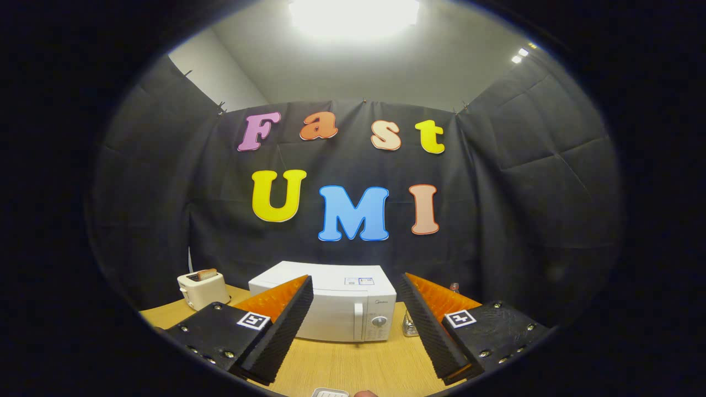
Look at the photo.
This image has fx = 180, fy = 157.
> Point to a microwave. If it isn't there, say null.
[336, 309]
